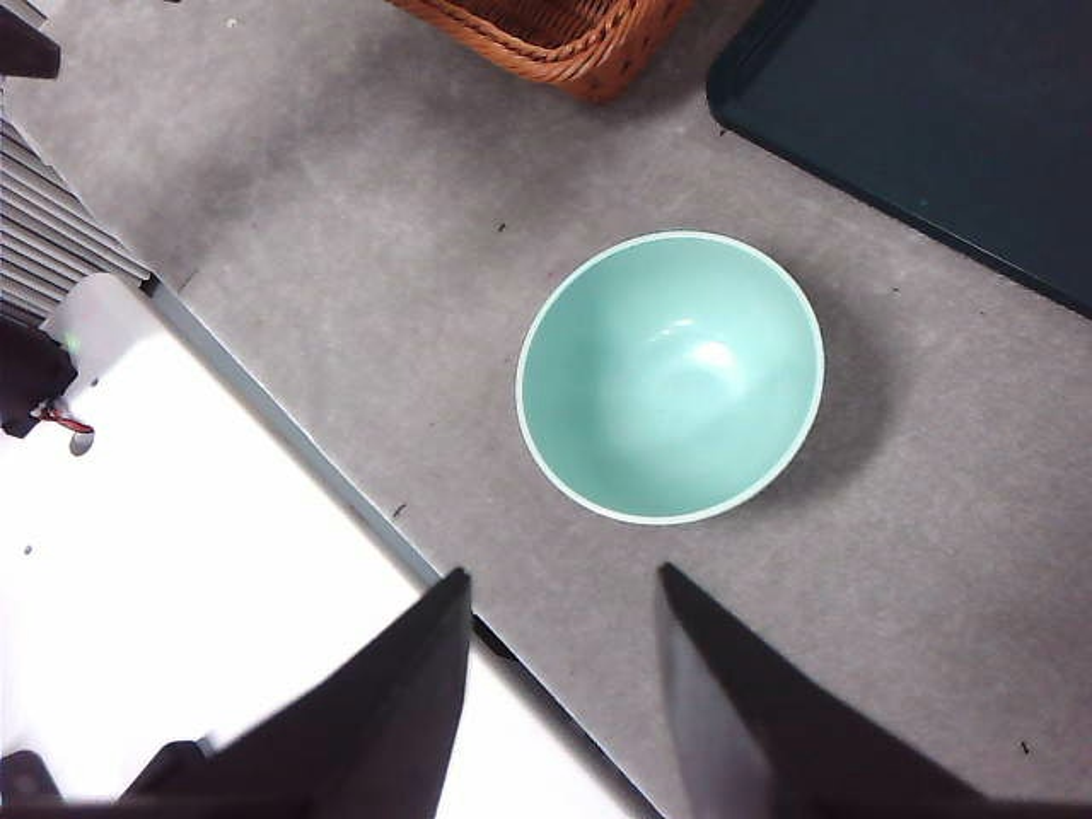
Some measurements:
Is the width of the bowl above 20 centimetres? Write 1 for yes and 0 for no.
0
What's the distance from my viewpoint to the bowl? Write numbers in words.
thirty-five centimetres
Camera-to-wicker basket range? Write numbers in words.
thirty-five centimetres
